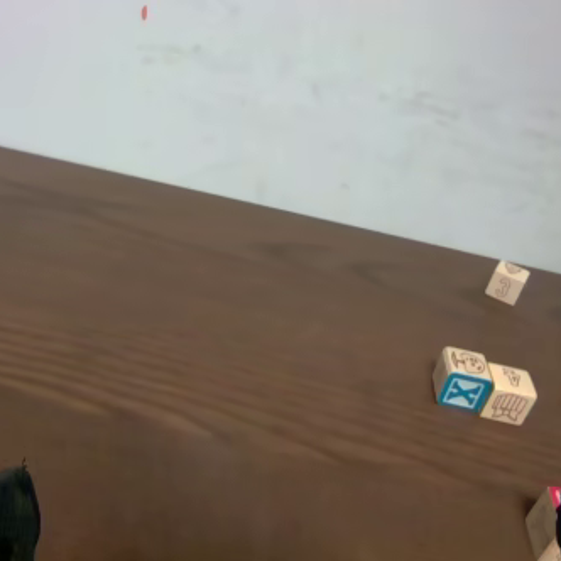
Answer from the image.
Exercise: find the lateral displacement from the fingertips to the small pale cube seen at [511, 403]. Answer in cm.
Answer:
14.4 centimetres to the right
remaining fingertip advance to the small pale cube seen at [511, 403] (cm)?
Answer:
23.6 centimetres
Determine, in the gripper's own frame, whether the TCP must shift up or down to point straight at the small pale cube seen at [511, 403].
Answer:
down
